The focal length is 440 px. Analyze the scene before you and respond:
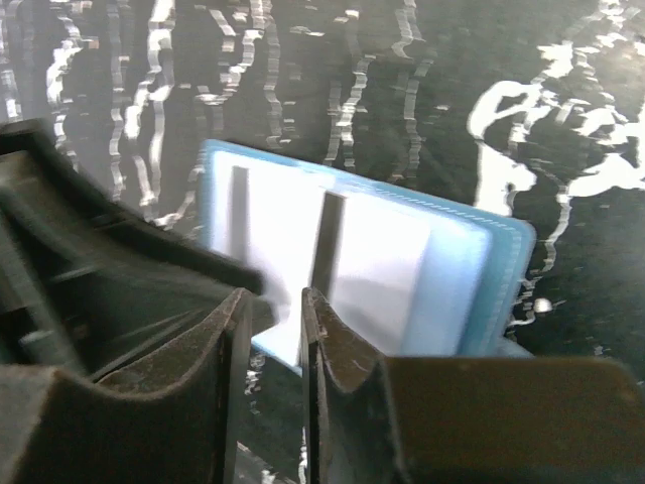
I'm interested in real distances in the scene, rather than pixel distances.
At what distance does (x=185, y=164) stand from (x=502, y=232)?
6.81 inches

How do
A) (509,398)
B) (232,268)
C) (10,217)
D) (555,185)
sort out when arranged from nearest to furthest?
(509,398), (10,217), (555,185), (232,268)

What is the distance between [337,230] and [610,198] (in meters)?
0.093

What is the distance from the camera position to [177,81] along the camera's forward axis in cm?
23.6

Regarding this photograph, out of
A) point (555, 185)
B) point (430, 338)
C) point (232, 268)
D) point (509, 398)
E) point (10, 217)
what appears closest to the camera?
point (509, 398)

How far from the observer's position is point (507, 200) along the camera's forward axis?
0.497 feet

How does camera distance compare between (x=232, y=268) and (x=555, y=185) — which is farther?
(x=232, y=268)

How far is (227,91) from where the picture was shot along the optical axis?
216 millimetres

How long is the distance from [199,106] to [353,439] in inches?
8.43

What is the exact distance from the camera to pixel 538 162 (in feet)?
0.472

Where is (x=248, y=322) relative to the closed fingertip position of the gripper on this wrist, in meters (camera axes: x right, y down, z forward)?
(-0.010, 0.010, 0.009)

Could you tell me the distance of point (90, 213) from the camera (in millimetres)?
168

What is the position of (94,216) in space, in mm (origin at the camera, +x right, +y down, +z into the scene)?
(-91, -10, 169)

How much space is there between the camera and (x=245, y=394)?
0.829 ft

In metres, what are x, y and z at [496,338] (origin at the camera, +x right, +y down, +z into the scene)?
(0.061, 0.034, 0.157)

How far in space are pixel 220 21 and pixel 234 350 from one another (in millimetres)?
167

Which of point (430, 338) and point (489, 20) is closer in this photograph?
point (489, 20)

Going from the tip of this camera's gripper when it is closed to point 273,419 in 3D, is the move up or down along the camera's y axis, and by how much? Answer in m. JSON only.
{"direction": "down", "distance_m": 0.081}

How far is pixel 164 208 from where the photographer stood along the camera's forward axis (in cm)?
26.5

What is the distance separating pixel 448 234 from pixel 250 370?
146mm

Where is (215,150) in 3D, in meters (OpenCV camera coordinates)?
(-0.057, -0.048, 0.227)

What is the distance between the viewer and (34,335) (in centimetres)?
13.7

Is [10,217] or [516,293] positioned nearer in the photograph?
[10,217]

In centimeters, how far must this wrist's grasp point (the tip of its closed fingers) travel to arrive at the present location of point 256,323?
4.7

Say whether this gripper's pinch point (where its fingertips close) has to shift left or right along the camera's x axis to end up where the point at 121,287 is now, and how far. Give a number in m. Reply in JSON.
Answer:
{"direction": "left", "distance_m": 0.054}

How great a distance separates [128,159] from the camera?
0.278 meters

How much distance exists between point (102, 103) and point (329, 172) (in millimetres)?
191
